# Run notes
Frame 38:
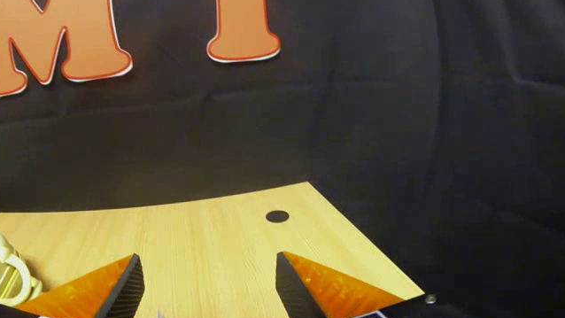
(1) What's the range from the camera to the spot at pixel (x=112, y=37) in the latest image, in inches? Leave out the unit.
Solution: 16.9
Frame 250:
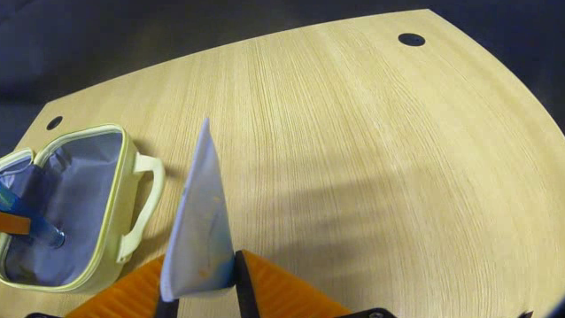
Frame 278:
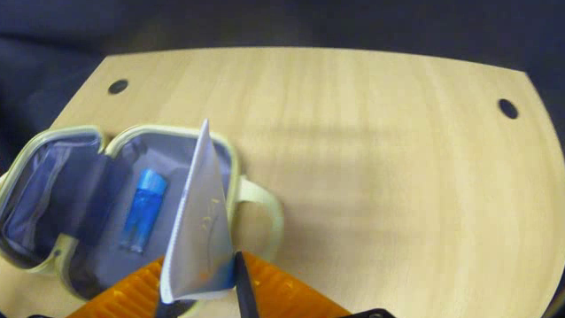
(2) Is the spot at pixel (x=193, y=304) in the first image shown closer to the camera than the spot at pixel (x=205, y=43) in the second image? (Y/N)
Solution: Y.
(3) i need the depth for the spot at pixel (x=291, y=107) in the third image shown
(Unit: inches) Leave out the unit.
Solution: 19.3
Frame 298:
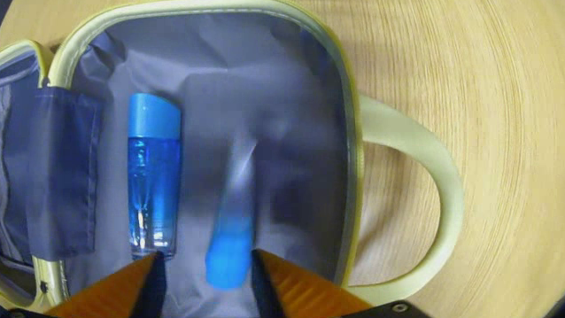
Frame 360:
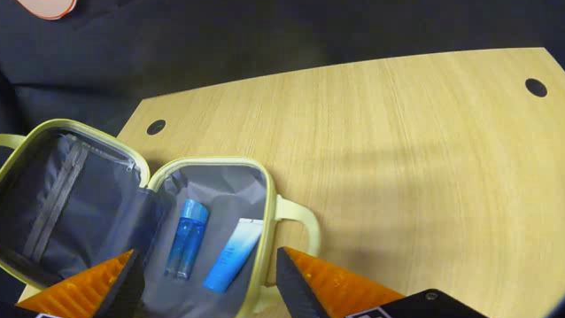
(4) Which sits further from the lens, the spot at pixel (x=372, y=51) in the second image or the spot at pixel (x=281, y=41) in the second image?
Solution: spot at pixel (x=281, y=41) in the second image
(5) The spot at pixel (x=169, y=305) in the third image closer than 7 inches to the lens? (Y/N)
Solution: Y.
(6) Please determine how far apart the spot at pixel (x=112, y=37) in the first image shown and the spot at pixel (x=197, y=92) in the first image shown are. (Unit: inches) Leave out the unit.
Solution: 8.6
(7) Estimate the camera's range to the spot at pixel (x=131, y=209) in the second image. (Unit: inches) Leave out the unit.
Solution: 12.3
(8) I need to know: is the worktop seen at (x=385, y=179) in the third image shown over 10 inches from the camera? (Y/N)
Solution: Y.
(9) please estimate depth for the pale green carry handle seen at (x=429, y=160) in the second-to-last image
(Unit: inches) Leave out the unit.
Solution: 6.5
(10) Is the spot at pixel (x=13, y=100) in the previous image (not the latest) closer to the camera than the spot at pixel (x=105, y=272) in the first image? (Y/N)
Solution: N.
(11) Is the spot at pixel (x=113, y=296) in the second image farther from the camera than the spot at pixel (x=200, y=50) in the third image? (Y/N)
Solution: N.
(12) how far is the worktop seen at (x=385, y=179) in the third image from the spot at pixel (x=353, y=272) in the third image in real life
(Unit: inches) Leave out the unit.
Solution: 6.0
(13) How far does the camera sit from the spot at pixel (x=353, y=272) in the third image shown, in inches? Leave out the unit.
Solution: 13.0
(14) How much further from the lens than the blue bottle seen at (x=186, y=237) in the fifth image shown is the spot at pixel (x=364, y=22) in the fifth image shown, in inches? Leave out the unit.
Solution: 2.9
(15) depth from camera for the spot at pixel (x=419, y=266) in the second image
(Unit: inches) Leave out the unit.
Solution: 9.7
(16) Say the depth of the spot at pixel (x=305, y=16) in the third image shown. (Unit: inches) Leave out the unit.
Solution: 18.6
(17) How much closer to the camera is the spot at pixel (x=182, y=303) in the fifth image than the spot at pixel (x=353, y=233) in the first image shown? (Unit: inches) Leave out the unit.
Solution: 8.4
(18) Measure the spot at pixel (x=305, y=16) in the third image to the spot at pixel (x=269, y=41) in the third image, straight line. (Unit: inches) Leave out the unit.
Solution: 4.4
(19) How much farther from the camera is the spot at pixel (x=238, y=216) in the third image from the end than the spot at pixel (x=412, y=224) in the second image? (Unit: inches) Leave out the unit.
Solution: 4.0
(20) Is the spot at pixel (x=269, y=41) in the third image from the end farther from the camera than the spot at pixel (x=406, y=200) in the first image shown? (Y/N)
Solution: N.
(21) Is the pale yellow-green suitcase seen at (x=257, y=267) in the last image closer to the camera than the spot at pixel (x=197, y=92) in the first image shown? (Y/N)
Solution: Y.
